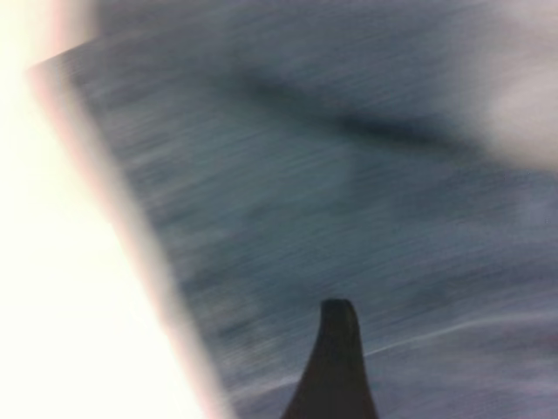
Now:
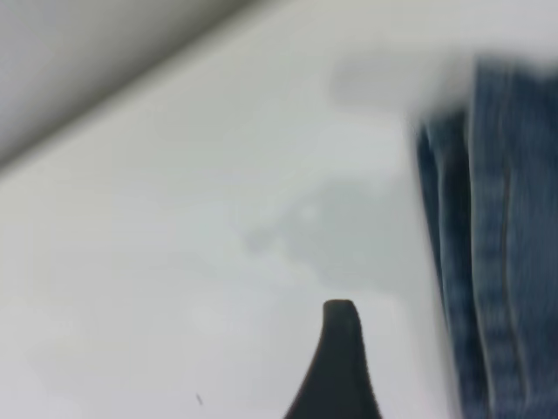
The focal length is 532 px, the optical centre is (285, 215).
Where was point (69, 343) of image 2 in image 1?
out of view
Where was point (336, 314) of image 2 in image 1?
on the gripper
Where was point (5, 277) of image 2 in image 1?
out of view
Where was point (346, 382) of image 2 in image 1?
on the gripper
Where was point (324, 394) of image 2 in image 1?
on the gripper
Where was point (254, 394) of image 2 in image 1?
out of view
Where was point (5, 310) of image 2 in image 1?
out of view
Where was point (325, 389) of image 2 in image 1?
on the gripper
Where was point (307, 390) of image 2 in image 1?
on the gripper
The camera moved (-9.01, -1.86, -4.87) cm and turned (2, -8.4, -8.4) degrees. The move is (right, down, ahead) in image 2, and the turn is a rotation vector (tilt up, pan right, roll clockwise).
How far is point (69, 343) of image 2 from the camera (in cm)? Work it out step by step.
Match in image 1: out of view, so can't triangulate
Estimated depth ≈ 30.4 cm
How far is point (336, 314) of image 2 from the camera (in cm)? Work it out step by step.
Match in image 1: it moves with the camera, so can't triangulate
Estimated depth ≈ 11.6 cm
